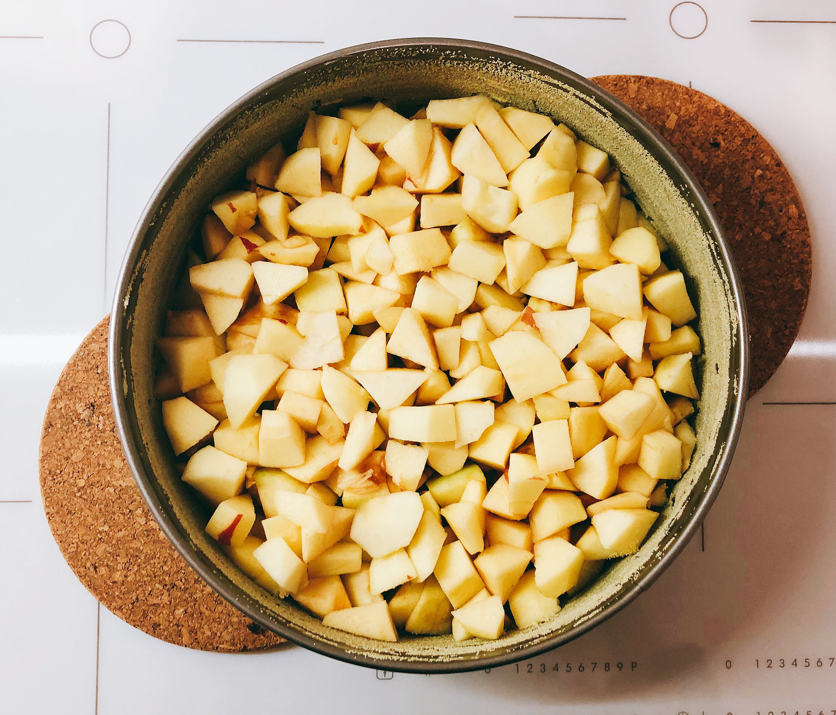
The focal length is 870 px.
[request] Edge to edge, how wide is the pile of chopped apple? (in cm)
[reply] It's about 23.5 centimeters across.
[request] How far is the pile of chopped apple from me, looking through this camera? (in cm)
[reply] 37.1 centimeters.
